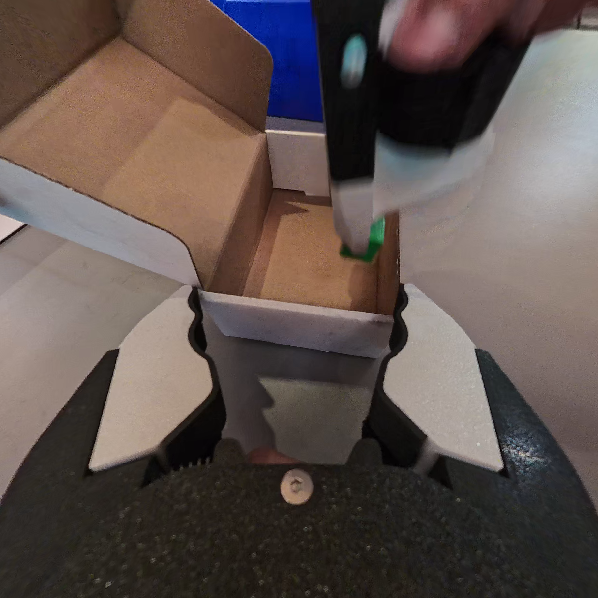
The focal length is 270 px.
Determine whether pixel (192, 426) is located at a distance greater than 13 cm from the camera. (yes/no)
no
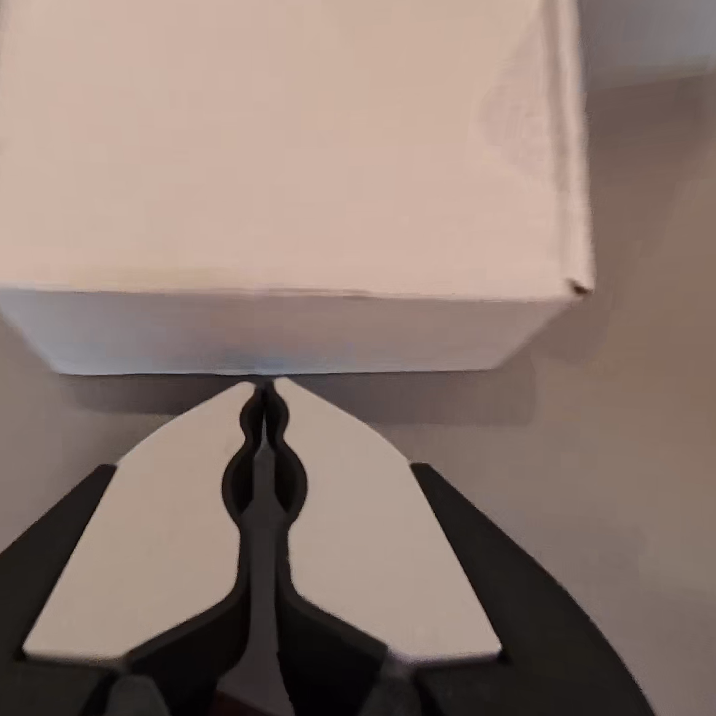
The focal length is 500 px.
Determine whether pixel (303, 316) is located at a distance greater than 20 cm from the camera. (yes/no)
no
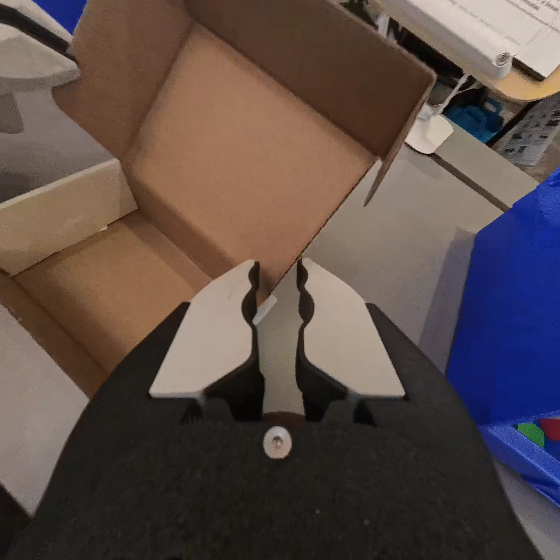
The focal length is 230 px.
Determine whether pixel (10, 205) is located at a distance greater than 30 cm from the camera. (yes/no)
no
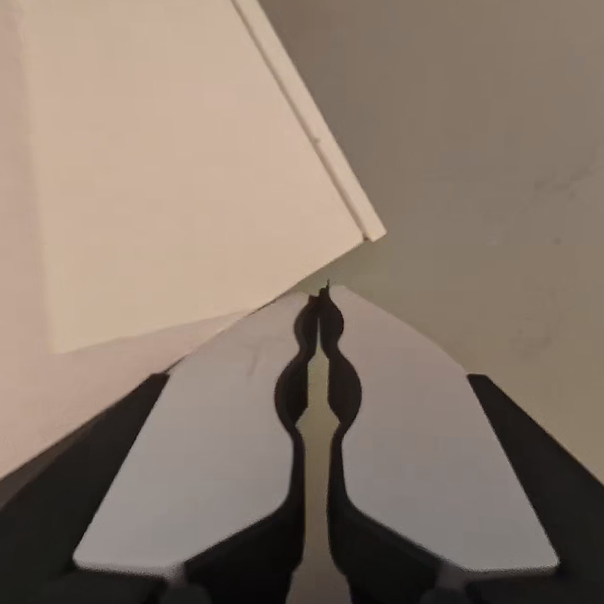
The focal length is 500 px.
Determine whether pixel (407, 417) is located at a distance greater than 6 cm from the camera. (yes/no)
yes
